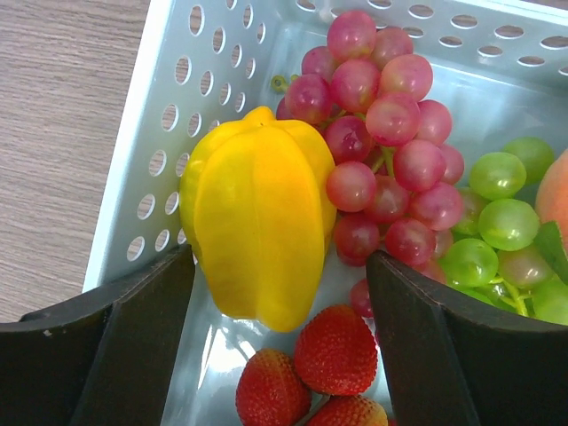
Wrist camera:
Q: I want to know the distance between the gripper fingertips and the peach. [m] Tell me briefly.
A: The peach sits 0.098 m from the gripper's fingertips.
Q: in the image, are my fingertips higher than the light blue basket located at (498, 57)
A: No.
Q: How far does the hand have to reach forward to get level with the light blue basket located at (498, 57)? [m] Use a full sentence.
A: Along where the gripper points, the separation between its tips and the light blue basket is 0.053 m.
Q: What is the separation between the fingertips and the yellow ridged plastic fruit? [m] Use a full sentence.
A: Measured from the fingertips, the yellow ridged plastic fruit is 0.047 m away.
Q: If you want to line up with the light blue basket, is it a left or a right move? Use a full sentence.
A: Compared with the jaws, the light blue basket is off to the right.
